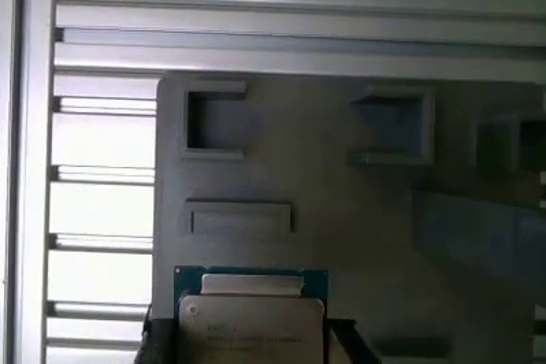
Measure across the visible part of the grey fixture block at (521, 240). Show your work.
True span ≈ 2.7 cm
Opposite edges: (515, 285), (526, 208)
Apparent span = √((526 - 515)² + (285 - 208)²) = 78 px
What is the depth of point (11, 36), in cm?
30.7
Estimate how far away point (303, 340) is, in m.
0.156
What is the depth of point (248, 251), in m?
0.304
